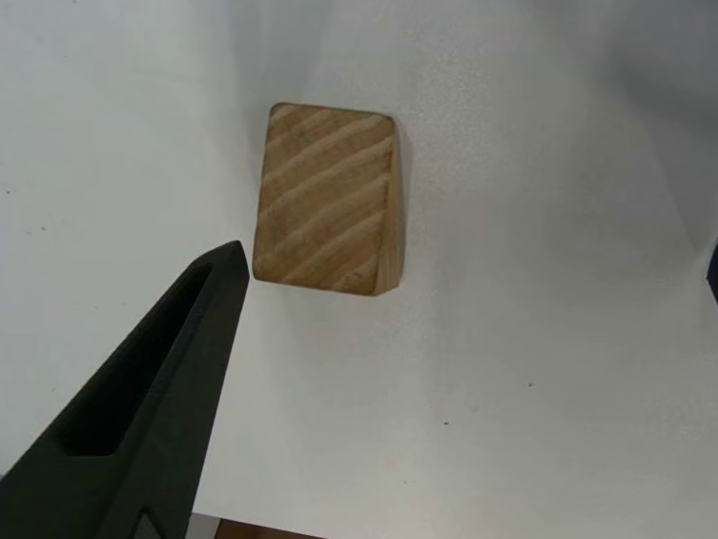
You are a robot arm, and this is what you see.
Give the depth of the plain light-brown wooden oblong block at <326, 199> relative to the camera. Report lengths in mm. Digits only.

122

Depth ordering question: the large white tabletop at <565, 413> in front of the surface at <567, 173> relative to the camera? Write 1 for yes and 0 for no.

0

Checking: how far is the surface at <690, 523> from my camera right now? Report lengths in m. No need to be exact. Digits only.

0.21

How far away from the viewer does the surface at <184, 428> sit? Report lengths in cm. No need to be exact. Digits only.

9

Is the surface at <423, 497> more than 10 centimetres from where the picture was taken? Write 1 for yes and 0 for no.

1

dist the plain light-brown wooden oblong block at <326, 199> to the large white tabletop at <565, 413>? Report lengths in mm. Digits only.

105

